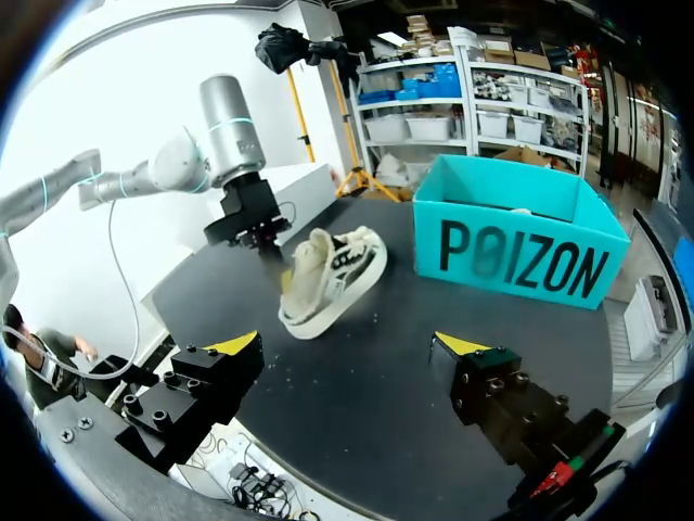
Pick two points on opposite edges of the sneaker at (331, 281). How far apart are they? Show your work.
Real span ≈ 13.7 cm
Endpoints: (298, 246), (352, 303)
Apparent span = sqrt((352 - 298)^2 + (303 - 246)^2) = 79 px
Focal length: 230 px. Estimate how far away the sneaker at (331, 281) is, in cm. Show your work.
Depth = focal length * real span / apparent span = 230 * 13.7 / 79 = 39.9 cm
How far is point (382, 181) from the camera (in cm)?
256.8
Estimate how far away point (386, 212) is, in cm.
64.8
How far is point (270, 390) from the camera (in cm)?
29.3
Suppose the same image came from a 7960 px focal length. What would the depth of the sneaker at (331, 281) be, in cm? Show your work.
Depth = focal length * real span / apparent span = 7960 * 13.7 / 79 = 1380.4 cm
